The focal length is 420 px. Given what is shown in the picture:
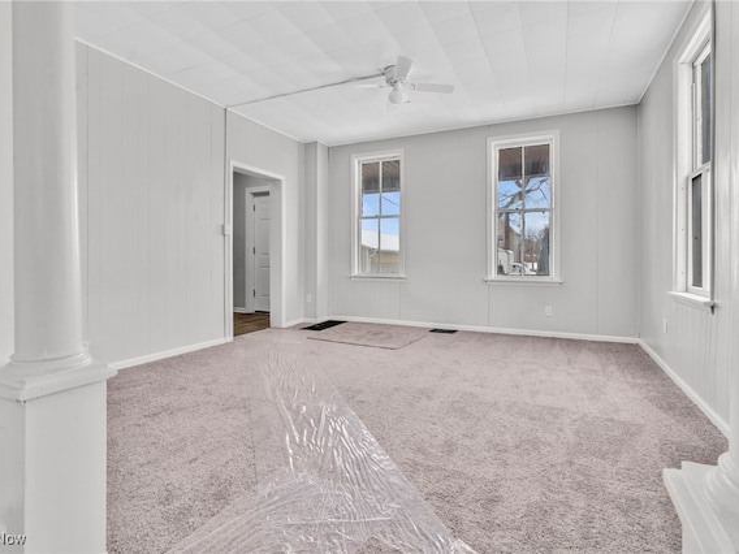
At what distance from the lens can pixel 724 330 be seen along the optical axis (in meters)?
2.31

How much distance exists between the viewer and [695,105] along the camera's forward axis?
306 centimetres

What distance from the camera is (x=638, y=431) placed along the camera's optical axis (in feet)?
7.54

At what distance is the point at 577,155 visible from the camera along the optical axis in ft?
16.0

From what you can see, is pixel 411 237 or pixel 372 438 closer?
pixel 372 438

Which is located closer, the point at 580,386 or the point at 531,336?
the point at 580,386

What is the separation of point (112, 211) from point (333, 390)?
7.79 feet

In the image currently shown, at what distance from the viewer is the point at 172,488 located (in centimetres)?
172

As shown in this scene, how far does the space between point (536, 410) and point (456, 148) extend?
379 centimetres

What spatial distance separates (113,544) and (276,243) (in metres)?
4.65

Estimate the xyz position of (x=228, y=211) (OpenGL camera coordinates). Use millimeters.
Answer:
(-1571, 729, -4711)

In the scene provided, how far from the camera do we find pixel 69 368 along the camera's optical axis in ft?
3.88

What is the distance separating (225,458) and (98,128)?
2.90 metres

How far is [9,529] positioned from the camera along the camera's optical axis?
1.16 m

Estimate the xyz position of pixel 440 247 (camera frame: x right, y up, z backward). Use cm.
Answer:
(94, 39, -563)

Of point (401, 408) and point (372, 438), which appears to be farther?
point (401, 408)

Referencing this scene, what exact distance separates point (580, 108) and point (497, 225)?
5.15 feet

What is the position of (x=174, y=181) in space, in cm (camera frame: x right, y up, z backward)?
(-188, 92, -409)

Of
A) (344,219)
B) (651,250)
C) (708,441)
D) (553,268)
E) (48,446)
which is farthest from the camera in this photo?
(344,219)

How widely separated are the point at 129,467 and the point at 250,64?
324 cm

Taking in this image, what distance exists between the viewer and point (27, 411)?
1.10m

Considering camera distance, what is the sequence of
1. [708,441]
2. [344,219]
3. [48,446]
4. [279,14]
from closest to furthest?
[48,446] < [708,441] < [279,14] < [344,219]

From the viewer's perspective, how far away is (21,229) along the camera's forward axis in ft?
3.84
